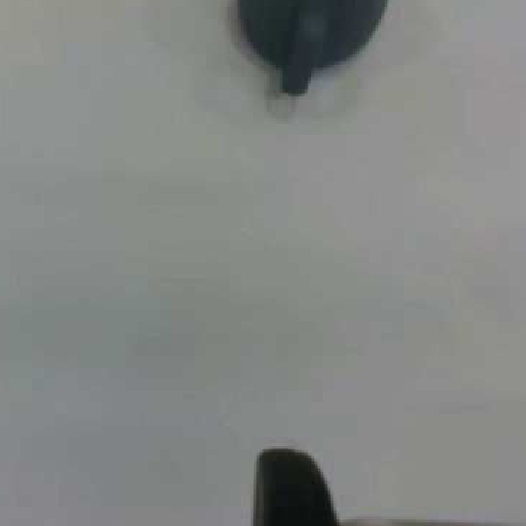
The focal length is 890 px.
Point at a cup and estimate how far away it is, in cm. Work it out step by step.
Pixel: (310, 3)
Opposite edges: (240, 22), (378, 22)
Span in the image = 378 - 240 = 138 px
True span ≈ 8.5 cm
Depth = focal length * true span / span in the image = 890 * 8.5 / 138 = 54.8 cm
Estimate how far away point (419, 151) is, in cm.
54.4
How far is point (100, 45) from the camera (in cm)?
57.3
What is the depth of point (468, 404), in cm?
47.6
